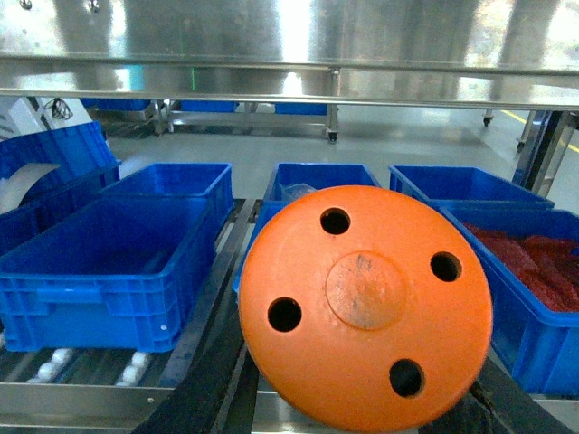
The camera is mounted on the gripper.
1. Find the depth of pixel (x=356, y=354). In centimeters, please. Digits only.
6.4
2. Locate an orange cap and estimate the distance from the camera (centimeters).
(x=366, y=308), 6.5 cm
